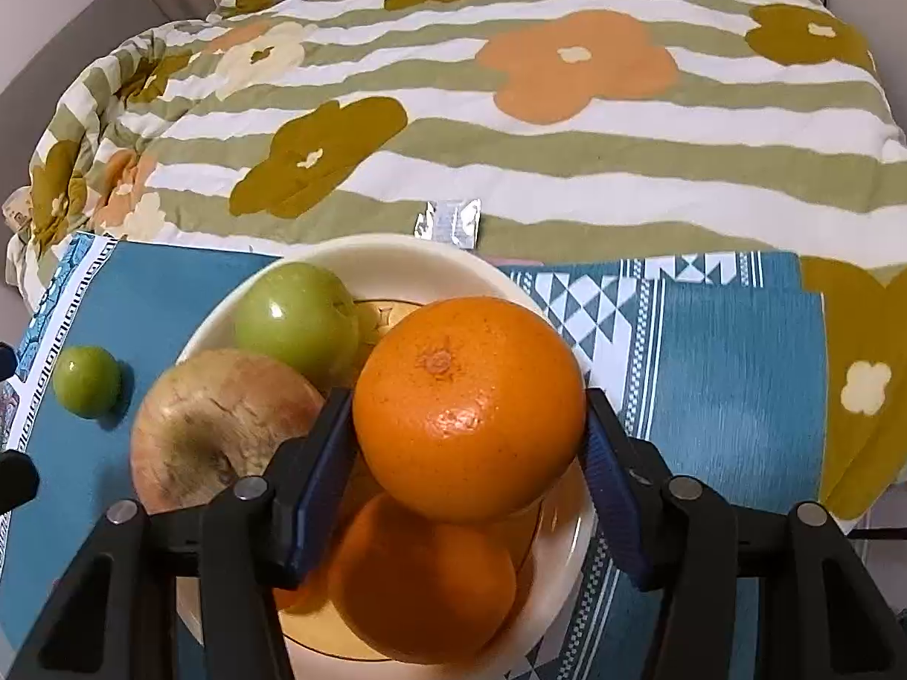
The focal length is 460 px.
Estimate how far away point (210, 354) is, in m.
0.122
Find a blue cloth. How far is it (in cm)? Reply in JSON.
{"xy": [708, 364], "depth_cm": 15.7}
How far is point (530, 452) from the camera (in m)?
0.089
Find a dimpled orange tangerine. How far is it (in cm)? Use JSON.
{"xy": [469, 411], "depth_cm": 9.0}
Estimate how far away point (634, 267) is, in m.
0.201
